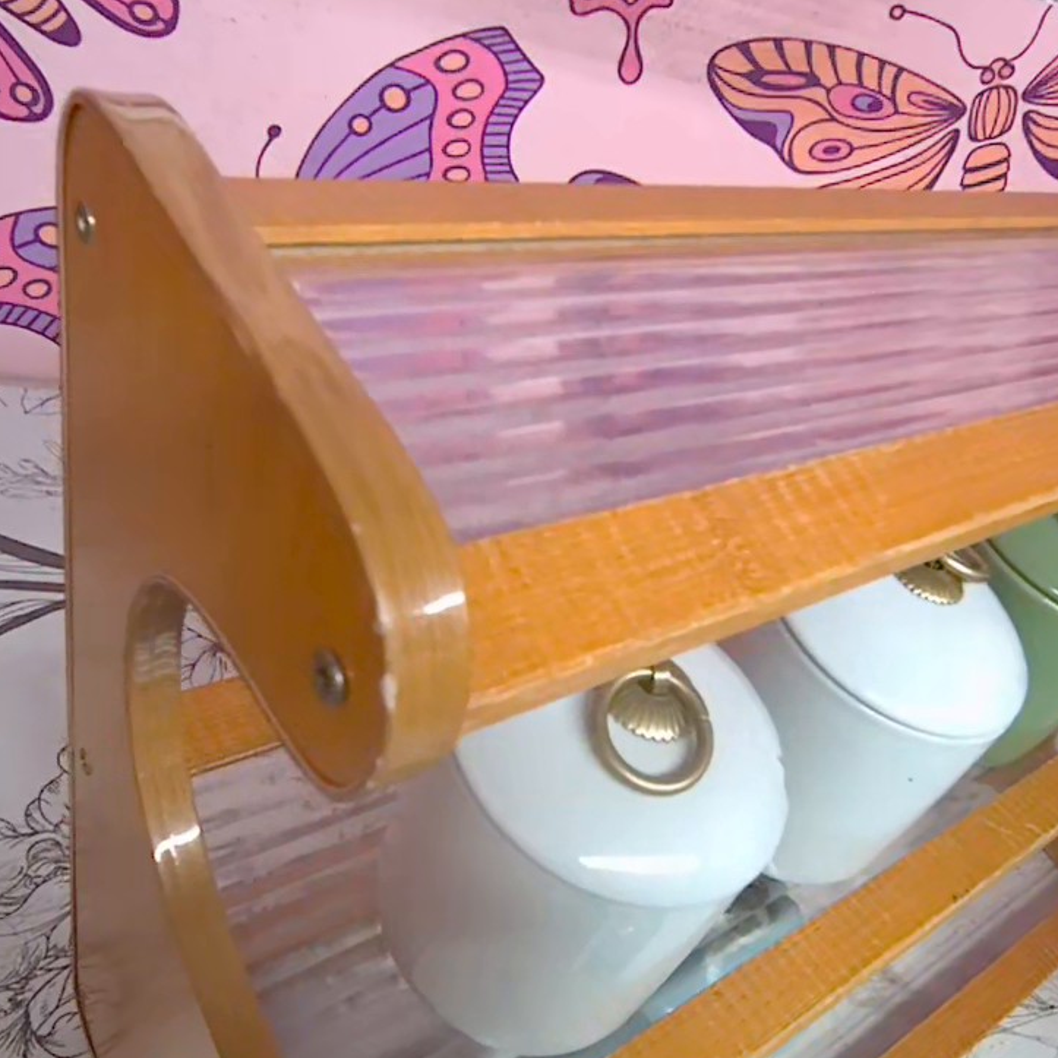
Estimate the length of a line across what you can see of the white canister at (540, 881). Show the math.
Real size ~ 9.6 cm
Edges: (415, 986), (759, 700)
Size in the image = sqrt((759 - 415)**2 + (986 - 700)**2) = 447 px
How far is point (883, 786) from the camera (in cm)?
25.0
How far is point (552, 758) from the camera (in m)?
0.181
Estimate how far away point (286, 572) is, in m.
0.114
